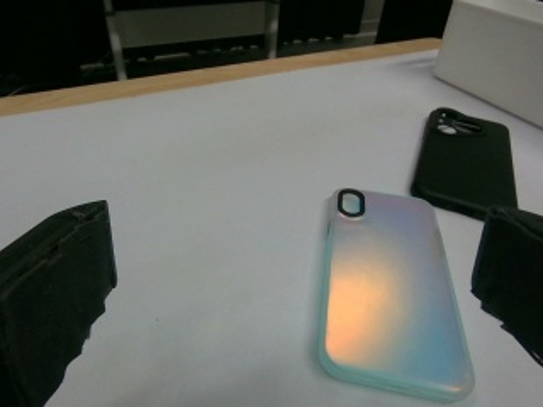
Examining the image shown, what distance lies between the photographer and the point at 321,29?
2474mm

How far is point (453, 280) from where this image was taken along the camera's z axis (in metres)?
0.234

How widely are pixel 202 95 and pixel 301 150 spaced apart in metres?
0.145

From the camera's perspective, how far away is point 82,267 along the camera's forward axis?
75 millimetres

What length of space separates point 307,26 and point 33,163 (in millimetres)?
2434

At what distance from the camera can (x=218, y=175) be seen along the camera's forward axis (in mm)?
300

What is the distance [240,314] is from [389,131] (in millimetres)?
257

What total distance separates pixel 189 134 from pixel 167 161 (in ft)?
0.156

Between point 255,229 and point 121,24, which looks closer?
point 255,229

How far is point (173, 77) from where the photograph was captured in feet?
1.614

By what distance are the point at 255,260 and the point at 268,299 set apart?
30 mm

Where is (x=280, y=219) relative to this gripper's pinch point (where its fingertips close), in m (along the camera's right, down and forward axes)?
(0.001, 0.004, 0.152)

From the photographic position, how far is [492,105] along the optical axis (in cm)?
43.8

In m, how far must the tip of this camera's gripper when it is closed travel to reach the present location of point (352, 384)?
0.109

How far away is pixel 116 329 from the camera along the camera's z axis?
0.625ft

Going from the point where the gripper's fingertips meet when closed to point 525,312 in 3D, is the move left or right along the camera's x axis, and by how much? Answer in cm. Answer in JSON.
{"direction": "right", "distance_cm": 4.7}

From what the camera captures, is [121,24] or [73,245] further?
[121,24]

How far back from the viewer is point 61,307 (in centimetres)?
6.8

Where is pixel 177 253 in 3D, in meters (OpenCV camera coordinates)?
(-0.060, 0.032, 0.233)

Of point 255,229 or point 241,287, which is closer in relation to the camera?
point 241,287

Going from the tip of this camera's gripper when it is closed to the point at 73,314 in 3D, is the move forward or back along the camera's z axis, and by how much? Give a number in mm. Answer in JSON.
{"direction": "back", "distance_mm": 42}

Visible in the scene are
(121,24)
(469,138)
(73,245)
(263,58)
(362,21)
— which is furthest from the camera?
(362,21)

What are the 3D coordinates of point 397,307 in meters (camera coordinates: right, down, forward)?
(0.071, 0.059, 0.211)

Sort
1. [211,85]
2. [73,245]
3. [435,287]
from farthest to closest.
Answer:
[211,85], [435,287], [73,245]

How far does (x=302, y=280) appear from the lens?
0.738ft

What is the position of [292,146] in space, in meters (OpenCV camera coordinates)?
(0.019, -0.052, 0.341)

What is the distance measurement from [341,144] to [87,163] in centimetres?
22.5
